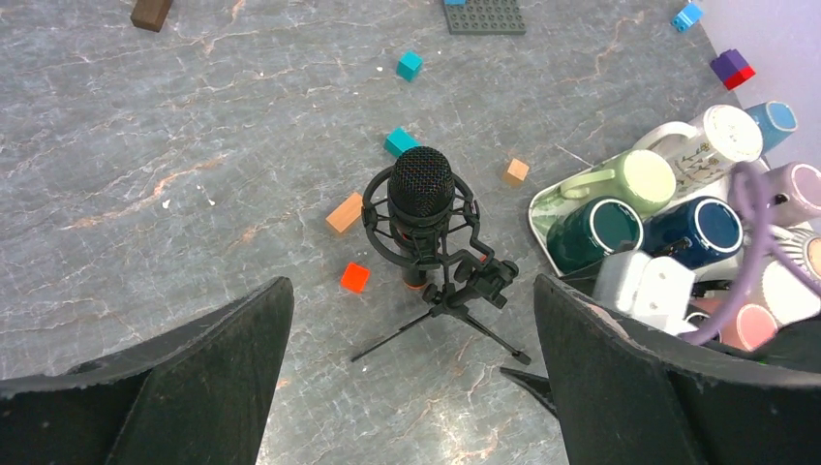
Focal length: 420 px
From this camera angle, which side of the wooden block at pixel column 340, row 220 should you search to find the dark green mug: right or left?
right
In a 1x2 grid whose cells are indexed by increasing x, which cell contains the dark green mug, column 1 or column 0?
column 1
